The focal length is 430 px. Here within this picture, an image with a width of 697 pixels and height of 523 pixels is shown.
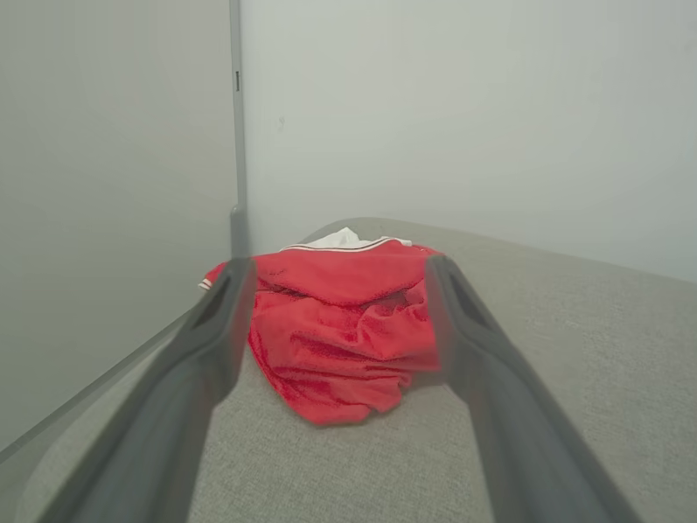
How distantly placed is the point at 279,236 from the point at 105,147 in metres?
0.41

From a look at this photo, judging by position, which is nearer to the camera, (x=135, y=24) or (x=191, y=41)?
(x=135, y=24)

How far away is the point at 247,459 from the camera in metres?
0.27

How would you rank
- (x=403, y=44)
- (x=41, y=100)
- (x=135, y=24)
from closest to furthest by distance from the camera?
1. (x=41, y=100)
2. (x=135, y=24)
3. (x=403, y=44)

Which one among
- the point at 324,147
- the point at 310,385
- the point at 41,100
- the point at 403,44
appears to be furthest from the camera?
the point at 324,147

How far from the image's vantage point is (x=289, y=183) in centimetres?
88.2

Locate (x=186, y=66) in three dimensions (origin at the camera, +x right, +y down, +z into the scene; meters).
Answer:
(-0.270, -0.323, 0.690)

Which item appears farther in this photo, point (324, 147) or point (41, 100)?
point (324, 147)

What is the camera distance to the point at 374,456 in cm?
26.5

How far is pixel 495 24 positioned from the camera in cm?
60.2

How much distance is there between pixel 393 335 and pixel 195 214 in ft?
2.10

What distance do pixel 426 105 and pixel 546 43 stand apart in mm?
196

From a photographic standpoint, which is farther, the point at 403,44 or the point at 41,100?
the point at 403,44

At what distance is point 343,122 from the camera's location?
770mm

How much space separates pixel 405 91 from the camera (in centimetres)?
69.8

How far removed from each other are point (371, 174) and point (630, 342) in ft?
1.74

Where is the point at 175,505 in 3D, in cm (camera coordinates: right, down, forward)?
(-2.6, 3.6, 6.5)

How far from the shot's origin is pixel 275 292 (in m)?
0.35

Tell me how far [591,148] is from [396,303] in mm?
484

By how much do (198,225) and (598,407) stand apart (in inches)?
28.81

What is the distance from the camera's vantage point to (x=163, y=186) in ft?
2.38

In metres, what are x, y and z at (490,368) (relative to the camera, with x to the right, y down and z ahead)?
(0.024, 0.018, 0.073)

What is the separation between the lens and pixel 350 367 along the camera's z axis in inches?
11.01
